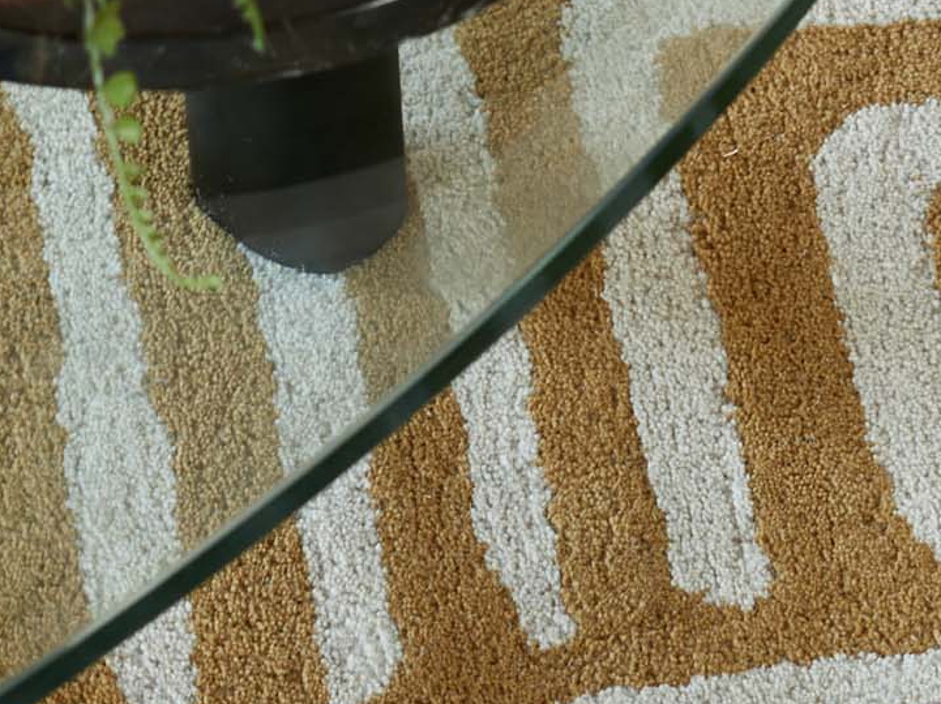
The width of the table base foot @ (x=306, y=163) is 0.2 feet.
Relative to the camera, the table base foot @ (x=306, y=163) sits at a depth of 4.1 feet.
